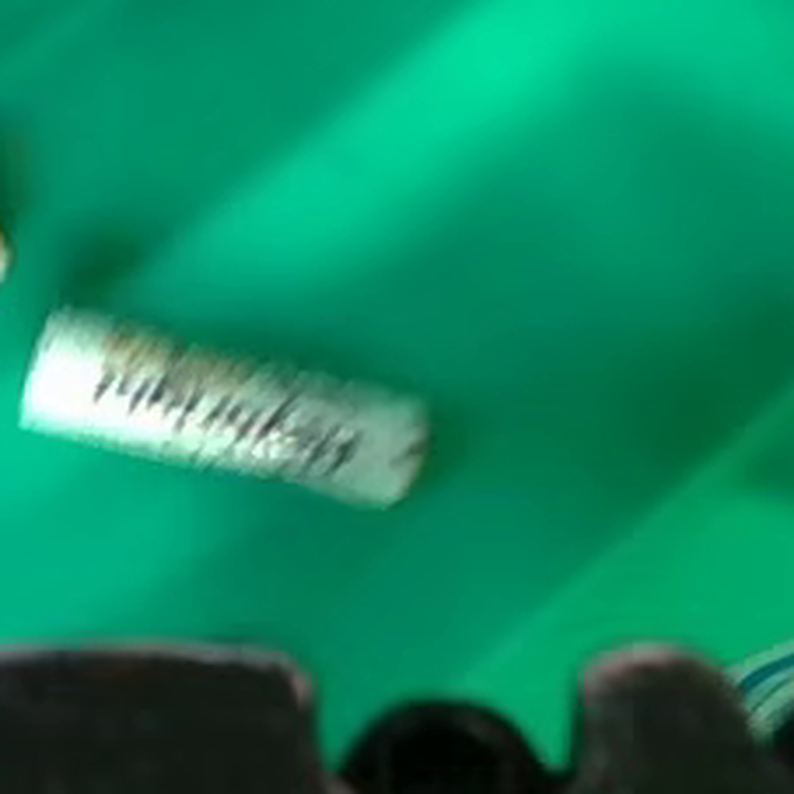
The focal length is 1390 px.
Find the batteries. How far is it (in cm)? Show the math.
Location: (222, 410)
Edge pixels: (33, 364), (423, 461)
Span in the image = √((423 - 33)² + (461 - 364)²) = 402 px
True span ≈ 5.2 cm
Depth = focal length × true span / span in the image = 1390 × 5.2 / 402 = 18.0 cm
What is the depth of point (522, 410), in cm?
18.1
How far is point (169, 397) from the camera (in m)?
0.17
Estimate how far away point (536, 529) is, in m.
0.18
